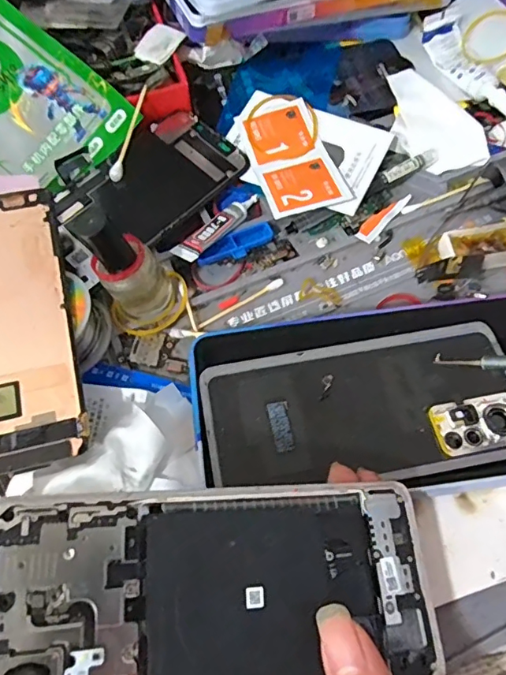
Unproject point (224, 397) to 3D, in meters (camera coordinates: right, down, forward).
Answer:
(-0.015, 0.030, 0.252)

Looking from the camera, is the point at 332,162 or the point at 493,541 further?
the point at 332,162

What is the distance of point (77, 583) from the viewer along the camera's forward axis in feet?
0.522

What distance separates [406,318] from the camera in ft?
0.895

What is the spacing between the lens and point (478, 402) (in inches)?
9.91

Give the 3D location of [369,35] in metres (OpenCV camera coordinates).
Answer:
(0.089, -0.231, 0.379)

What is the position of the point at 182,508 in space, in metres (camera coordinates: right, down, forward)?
(-0.025, 0.061, 0.179)

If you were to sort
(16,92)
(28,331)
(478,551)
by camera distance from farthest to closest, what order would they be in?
(16,92)
(28,331)
(478,551)

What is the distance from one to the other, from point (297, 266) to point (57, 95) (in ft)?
0.614

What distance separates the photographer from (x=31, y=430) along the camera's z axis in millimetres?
235

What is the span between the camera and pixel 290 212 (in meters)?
0.303

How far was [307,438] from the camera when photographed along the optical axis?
0.796 ft

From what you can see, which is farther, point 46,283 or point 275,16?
point 275,16

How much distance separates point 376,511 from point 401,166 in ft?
0.733

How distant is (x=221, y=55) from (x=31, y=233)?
0.212 meters

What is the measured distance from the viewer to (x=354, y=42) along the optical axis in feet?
1.251

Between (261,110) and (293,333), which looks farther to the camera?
(261,110)

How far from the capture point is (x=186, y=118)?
0.344 m

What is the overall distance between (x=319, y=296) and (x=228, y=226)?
0.070 metres

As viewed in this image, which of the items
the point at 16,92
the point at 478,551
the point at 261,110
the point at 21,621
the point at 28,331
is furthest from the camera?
the point at 261,110

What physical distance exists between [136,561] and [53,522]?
0.100ft

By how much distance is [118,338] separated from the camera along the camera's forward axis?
28.9cm

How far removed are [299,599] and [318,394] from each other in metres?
0.102
